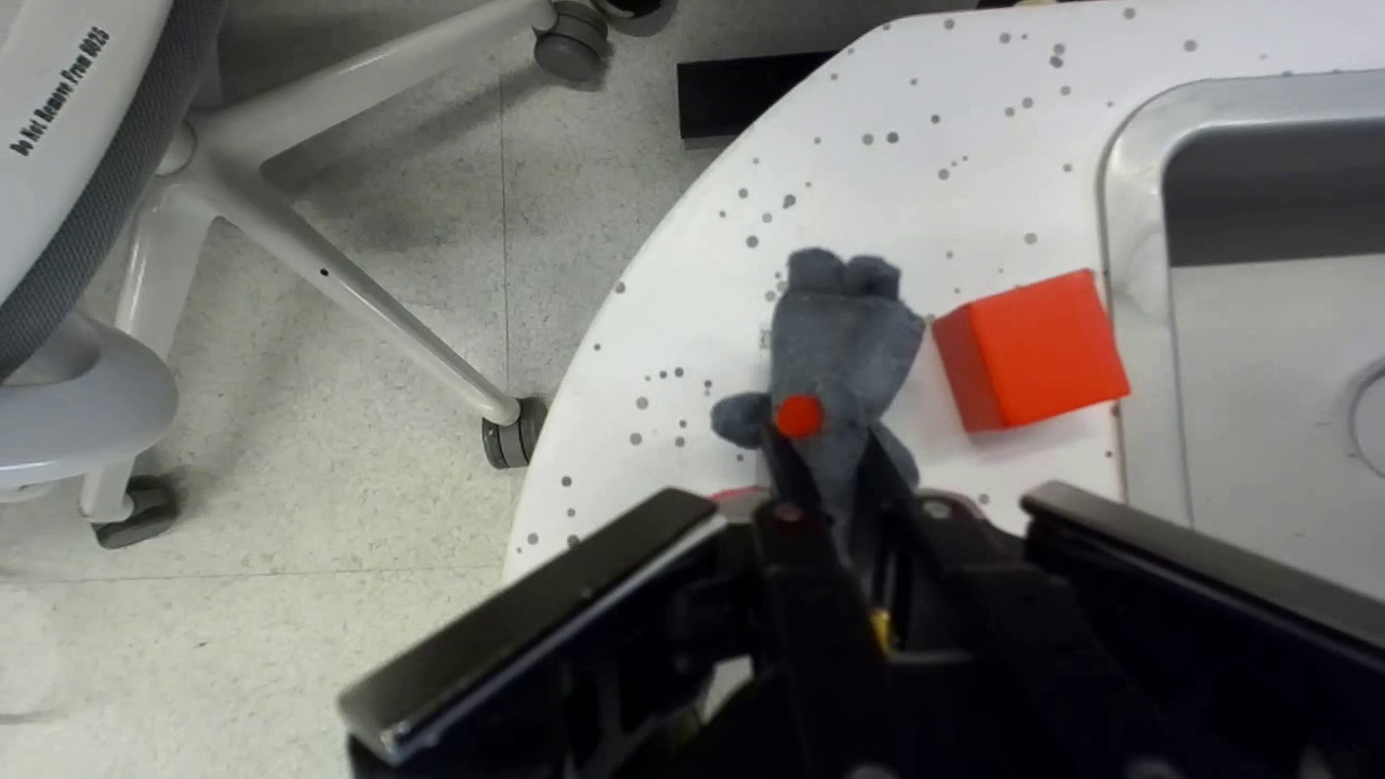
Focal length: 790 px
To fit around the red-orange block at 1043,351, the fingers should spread 0.037 m.
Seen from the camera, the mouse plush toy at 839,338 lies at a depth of 0.162 m.
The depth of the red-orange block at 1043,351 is 0.171 m.
